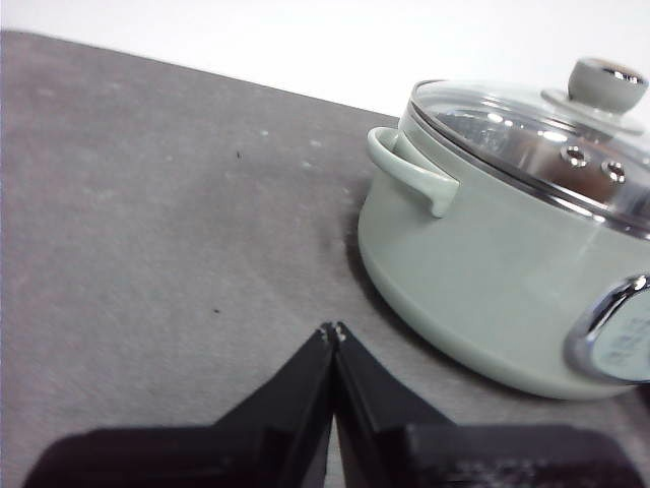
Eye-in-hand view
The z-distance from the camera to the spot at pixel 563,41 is 0.75 meters.
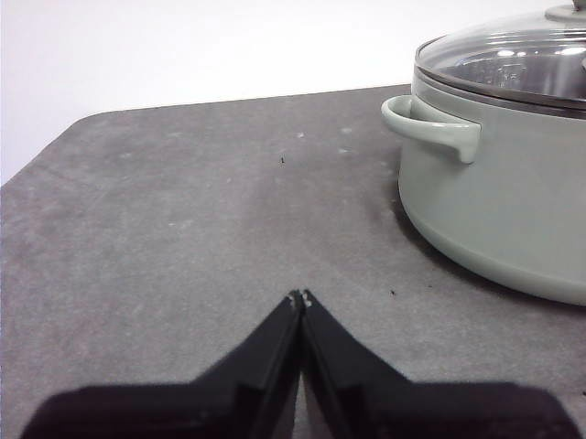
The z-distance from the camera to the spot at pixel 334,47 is 0.74 meters.
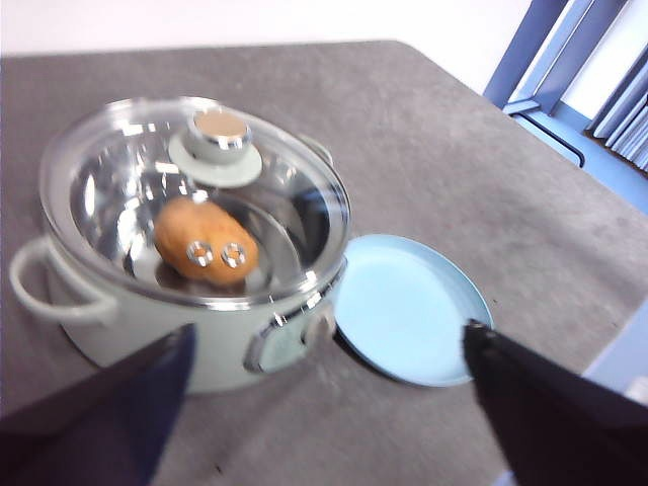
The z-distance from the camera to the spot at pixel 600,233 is 0.78 meters.
